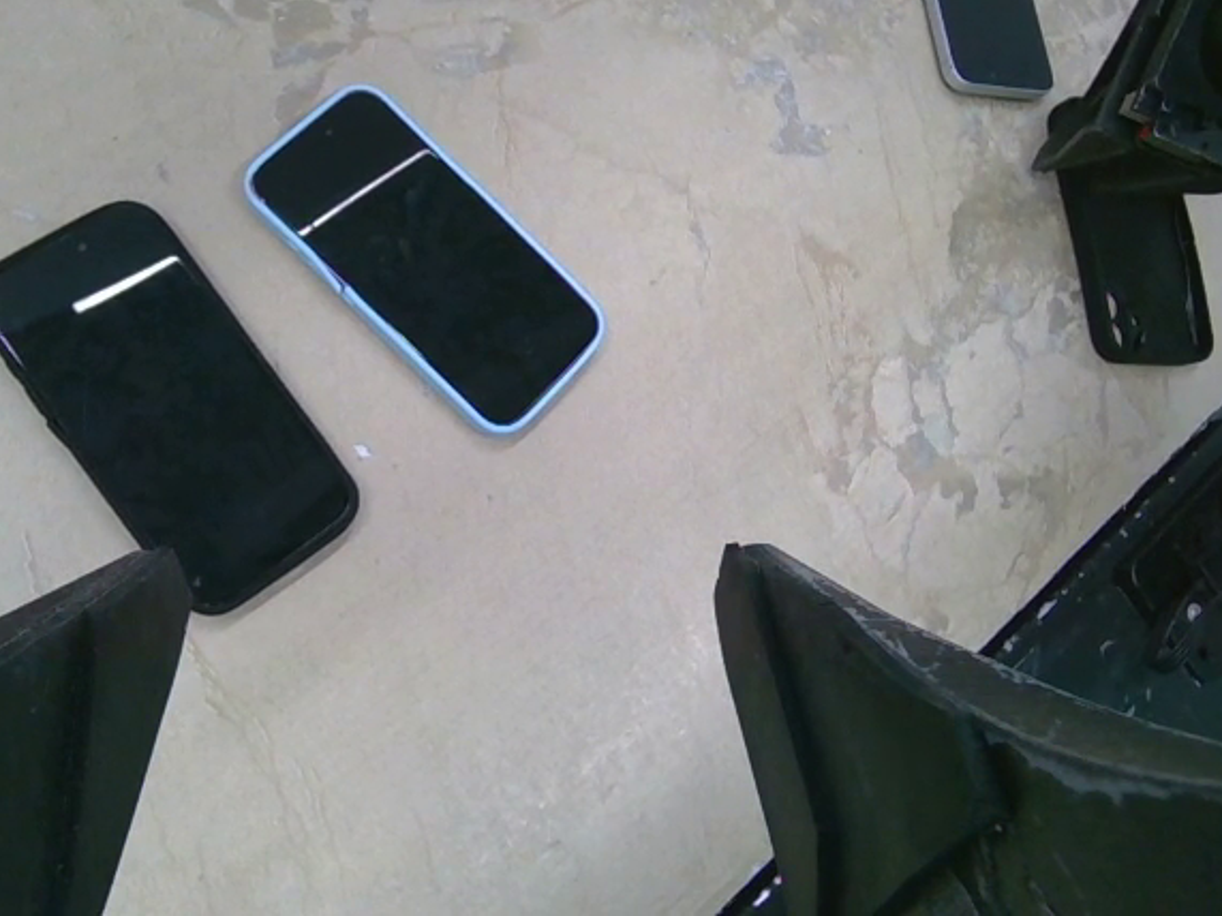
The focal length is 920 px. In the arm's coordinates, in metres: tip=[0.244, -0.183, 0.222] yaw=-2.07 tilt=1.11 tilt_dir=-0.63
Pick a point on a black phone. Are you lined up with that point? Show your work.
Black phone: at (182, 424)
Going straight down, the gripper lands at: (335, 619)
Error right in the image: about -0.060 m
Error up in the image: about 0.068 m
Image right, in the arm's axes = (cos(yaw), sin(yaw)) = (cos(-2.07), sin(-2.07)) = (-0.479, -0.878)
Image up, in the arm's axes = (-sin(yaw), cos(yaw)) = (0.878, -0.479)
Move = error right * image right + error up * image up = -0.060 * (-0.479, -0.878) + 0.068 * (0.878, -0.479) = (0.088, 0.020) m
New position = tip + move = (0.244, -0.183) + (0.088, 0.020) = (0.332, -0.163) m
Length of the move = sqrt(0.088^2 + 0.020^2) = 0.090 m
Lined up (within 0.02 m)? 0.090 >= 0.02, so no
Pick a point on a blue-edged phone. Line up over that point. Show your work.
Blue-edged phone: at (364, 197)
Going straight down, the gripper lands at: (335, 619)
Error right in the image: about 0.003 m
Error up in the image: about 0.167 m
Image right, in the arm's axes = (cos(yaw), sin(yaw)) = (cos(-2.07), sin(-2.07)) = (-0.479, -0.878)
Image up, in the arm's axes = (-sin(yaw), cos(yaw)) = (0.878, -0.479)
Move = error right * image right + error up * image up = 0.003 * (-0.479, -0.878) + 0.167 * (0.878, -0.479) = (0.145, -0.083) m
New position = tip + move = (0.244, -0.183) + (0.145, -0.083) = (0.389, -0.266) m
Length of the move = sqrt(0.145^2 + (-0.083)^2) = 0.167 m
Already lined up (within 0.02 m)? 0.167 >= 0.02, so no
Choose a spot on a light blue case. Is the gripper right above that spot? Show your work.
Light blue case: at (358, 304)
Going straight down, the gripper lands at: (335, 619)
Error right in the image: about 0.002 m
Error up in the image: about 0.121 m
Image right, in the arm's axes = (cos(yaw), sin(yaw)) = (cos(-2.07), sin(-2.07)) = (-0.479, -0.878)
Image up, in the arm's axes = (-sin(yaw), cos(yaw)) = (0.878, -0.479)
Move = error right * image right + error up * image up = 0.002 * (-0.479, -0.878) + 0.121 * (0.878, -0.479) = (0.105, -0.060) m
New position = tip + move = (0.244, -0.183) + (0.105, -0.060) = (0.349, -0.243) m
Length of the move = sqrt(0.105^2 + (-0.060)^2) = 0.121 m
Lined up (within 0.02 m)? 0.121 >= 0.02, so no
